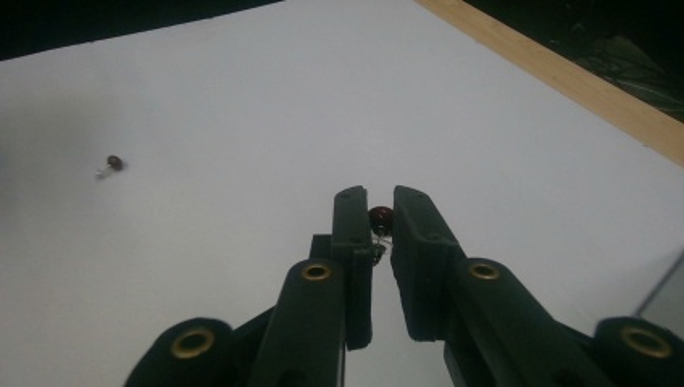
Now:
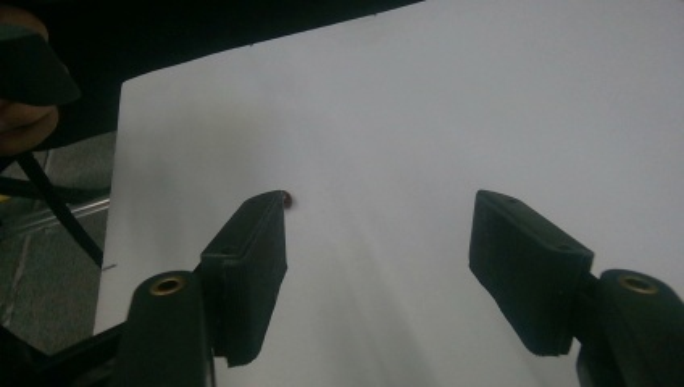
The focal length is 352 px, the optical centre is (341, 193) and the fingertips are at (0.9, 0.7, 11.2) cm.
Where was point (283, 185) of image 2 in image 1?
[116, 152]
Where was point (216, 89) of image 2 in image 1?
[56, 80]
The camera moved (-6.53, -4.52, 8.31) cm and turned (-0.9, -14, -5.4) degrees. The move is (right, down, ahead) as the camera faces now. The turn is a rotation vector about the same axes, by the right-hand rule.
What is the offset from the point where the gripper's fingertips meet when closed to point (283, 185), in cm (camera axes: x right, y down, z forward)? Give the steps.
Same point in image 1: (116, 152)
Lens distortion: small
With the camera's turn undone = (116, 152) rotated by (0.9, 14, 5.4) degrees = (227, 136)
Shift in x = 227 - 283 = -56 px
Pixels from centre = 227 - 341 = -114 px
Depth = (focal length · move right - pixels from centre · move ahead) / shift = (352 · (-6.53) - (-114) · 8.31) / (-56) = (-2298.56 - (-947.34)) / (-56) = -1351.22 / (-56) = 24.1 cm
Right of the camera = (x - centre x) · depth / focal length = (283 - 341) · 24.1 / 352 = -4.0 cm
Down from the camera = (y - centre y) · depth / focal length = (185 - 193) · 24.1 / 352 = -0.5 cm
From the fingertips = (right, down, depth) - fingertips = (-4.0, -0.5, 24.1) - (0.9, 0.7, 11.2) = (-4.9, -1.2, 12.9) cm
Is that point where the fingertips would close? no
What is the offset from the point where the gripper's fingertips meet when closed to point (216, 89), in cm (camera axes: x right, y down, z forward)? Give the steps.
Same point in image 1: (56, 80)
Lens distortion: small, but the point shifts too little to triangulate reliably
Estimated depth ≈ 30.7 cm
Right of the camera = (x - centre x) · depth / focal length = (216 - 341) · 30.7 / 352 = -10.9 cm
Down from the camera = (y - centre y) · depth / focal length = (89 - 193) · 30.7 / 352 = -9.1 cm
From the fingertips = (right, down, depth) - fingertips = (-10.9, -9.1, 30.7) - (0.9, 0.7, 11.2) = (-11.8, -9.8, 19.5) cm
Is that point where the fingertips would close? no
